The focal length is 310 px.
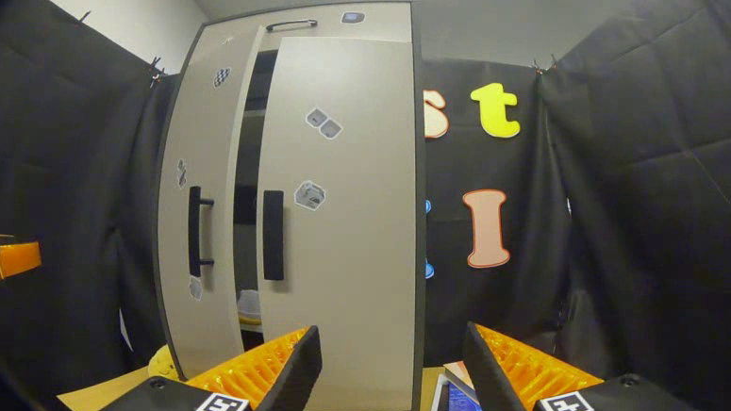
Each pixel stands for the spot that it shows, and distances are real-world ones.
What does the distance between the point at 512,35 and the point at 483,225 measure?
1.031m

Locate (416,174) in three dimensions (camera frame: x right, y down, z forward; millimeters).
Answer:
(79, -54, 463)

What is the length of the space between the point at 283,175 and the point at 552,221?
3.319ft

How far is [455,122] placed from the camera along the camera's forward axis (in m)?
1.095

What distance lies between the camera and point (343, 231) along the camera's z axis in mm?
433

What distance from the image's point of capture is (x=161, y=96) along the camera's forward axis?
0.933 meters

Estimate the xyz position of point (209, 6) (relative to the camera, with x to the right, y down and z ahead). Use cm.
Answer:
(-122.5, -166.9, 154.2)

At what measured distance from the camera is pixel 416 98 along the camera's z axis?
474mm

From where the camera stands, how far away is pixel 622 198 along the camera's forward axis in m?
0.645

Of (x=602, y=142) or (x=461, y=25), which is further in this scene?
(x=461, y=25)

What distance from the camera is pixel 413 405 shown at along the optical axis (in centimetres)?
43.4

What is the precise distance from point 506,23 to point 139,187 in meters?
1.793

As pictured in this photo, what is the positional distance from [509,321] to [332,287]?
0.906 m

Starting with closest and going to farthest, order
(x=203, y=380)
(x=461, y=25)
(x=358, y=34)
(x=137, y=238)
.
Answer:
(x=203, y=380), (x=358, y=34), (x=137, y=238), (x=461, y=25)

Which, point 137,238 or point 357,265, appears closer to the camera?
point 357,265

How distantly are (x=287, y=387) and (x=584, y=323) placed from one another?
45.01 inches

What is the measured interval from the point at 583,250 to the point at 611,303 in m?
0.263

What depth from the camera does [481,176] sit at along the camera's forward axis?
1.061 metres

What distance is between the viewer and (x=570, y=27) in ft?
2.909

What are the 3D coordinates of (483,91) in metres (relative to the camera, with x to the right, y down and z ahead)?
(0.483, -0.542, 1.104)

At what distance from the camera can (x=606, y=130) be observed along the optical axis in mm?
688

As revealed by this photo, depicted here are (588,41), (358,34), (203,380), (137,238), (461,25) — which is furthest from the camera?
(461,25)

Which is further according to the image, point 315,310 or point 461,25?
point 461,25
